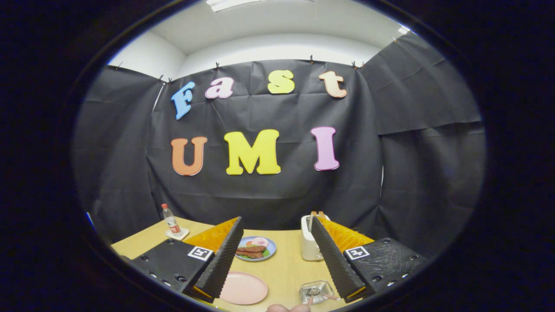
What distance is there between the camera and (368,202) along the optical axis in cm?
78.5

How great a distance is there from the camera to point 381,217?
27.49 inches

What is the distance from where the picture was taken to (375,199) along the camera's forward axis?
775mm

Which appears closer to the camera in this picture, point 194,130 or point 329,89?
point 194,130

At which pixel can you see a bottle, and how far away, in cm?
(171, 220), 45.7 cm

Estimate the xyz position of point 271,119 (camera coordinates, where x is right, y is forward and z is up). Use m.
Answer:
(-0.064, 0.890, 0.295)

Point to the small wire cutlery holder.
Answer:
(315,291)

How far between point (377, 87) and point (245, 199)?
1.34 meters

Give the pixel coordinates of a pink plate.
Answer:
(243, 288)

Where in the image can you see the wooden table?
[286,268]

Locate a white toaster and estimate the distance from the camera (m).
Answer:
[309, 240], 0.387 m

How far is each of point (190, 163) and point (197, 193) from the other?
24.4 centimetres

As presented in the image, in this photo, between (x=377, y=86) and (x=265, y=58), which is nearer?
(x=377, y=86)

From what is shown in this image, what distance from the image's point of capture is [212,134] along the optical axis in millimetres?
858

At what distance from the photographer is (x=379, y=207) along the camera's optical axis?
2.451 ft

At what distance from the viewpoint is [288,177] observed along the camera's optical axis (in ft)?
2.75

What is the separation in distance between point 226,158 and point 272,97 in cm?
57.5

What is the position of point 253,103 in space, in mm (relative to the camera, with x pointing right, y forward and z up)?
(-192, 890, 443)

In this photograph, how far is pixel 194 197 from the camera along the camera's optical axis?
788 millimetres

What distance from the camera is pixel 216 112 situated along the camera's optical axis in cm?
86.2

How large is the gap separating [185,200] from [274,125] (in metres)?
0.87
